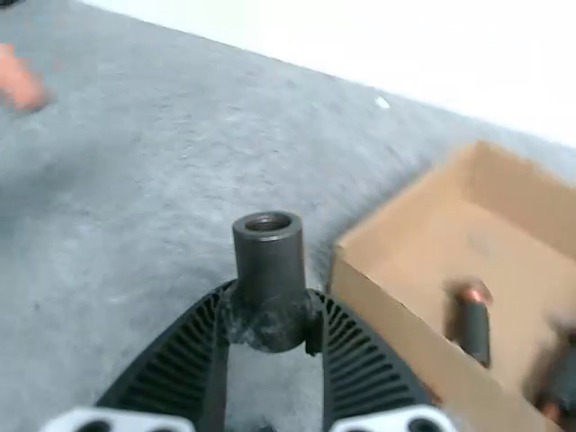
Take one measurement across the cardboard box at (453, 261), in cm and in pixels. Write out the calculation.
Actual size ~ 15.9 cm
Edges: (453, 157), (453, 412)
Size in pixels = 412 - 157 = 255 px
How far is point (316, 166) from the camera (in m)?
0.348
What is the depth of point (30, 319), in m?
0.236
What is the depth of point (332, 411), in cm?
7.9
